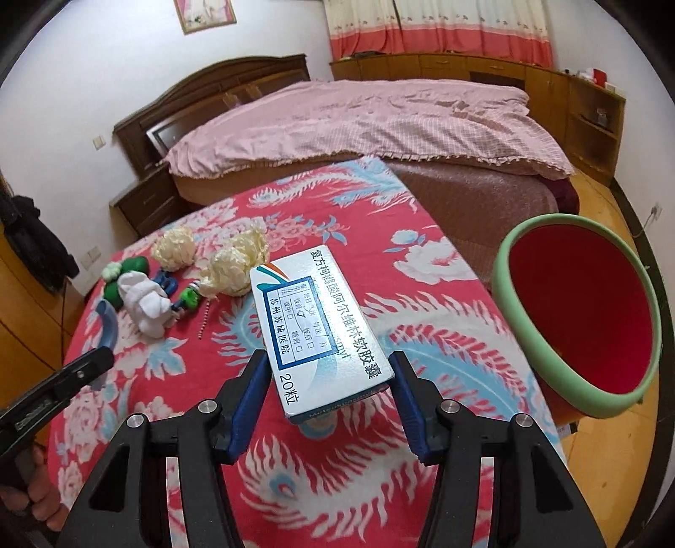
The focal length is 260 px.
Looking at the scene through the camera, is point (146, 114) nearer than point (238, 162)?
No

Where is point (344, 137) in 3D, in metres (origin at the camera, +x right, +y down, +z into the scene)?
(0.036, -0.450, 0.683)

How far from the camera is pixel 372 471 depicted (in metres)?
0.117

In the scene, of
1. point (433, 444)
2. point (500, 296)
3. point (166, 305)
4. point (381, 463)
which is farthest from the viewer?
point (166, 305)

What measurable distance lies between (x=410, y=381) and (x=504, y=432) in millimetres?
41

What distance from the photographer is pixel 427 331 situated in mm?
166

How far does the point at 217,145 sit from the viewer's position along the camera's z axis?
1.095 m

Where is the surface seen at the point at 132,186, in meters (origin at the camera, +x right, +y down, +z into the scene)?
(-1.308, -0.674, 1.245)

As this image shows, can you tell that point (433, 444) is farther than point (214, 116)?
No

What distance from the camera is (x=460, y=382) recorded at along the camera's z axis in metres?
0.137

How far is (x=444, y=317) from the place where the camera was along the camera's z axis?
0.170 m

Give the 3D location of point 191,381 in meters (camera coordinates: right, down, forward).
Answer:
(-0.114, 0.075, 0.181)

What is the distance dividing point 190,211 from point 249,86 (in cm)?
130.2

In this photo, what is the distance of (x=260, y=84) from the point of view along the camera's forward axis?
1.776 meters

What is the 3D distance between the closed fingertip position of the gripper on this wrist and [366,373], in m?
0.030

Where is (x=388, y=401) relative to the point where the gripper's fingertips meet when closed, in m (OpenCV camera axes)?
(0.032, 0.030, 0.014)

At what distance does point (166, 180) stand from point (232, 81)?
115.3 centimetres

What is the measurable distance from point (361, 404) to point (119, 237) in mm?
2078

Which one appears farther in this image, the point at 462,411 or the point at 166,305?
the point at 166,305

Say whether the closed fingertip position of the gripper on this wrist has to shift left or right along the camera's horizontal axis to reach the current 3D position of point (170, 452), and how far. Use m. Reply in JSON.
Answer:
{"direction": "left", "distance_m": 0.052}

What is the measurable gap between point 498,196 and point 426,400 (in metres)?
0.578

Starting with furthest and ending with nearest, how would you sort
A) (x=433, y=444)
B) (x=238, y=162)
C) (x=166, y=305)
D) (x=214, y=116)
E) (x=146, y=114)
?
(x=214, y=116) > (x=146, y=114) > (x=238, y=162) > (x=166, y=305) > (x=433, y=444)

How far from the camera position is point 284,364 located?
108 millimetres

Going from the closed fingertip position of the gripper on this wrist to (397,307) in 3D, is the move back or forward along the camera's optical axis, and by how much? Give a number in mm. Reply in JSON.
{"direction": "forward", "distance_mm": 56}

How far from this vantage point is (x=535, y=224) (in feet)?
0.765

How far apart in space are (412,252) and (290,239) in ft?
0.423

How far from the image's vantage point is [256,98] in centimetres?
178.2
